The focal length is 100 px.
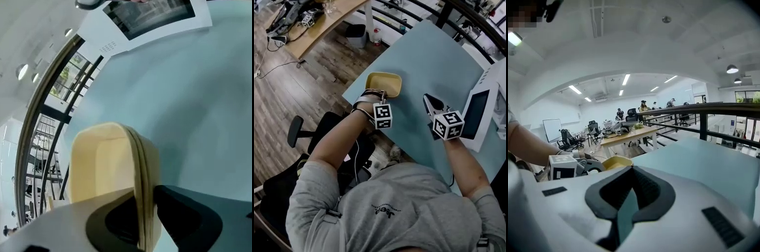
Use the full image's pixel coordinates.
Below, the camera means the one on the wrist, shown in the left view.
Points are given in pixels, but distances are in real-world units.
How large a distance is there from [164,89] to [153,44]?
0.27 meters

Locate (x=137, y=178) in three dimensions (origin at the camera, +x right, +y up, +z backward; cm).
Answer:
(0.9, -4.6, -8.2)

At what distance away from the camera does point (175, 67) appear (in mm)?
223

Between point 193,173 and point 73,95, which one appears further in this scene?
point 73,95

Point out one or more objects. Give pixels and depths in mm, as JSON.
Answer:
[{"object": "yellow container", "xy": [100, 167], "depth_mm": 149}]

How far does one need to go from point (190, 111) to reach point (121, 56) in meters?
0.50

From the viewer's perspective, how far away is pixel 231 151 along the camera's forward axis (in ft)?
0.31

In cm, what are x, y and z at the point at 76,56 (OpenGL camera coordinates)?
(-294.4, 388.8, -528.9)

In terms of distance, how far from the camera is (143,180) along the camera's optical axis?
8.6 centimetres

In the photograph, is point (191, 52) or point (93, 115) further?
point (93, 115)

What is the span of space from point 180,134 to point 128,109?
0.527 feet

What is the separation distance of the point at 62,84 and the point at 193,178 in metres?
7.40

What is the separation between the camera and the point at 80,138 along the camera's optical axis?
146mm

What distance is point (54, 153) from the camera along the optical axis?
3.06 metres

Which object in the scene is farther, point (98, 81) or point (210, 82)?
point (98, 81)

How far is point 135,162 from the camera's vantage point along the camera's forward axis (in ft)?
0.28

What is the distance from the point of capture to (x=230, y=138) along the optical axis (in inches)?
3.92

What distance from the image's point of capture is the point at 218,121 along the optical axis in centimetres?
12.0
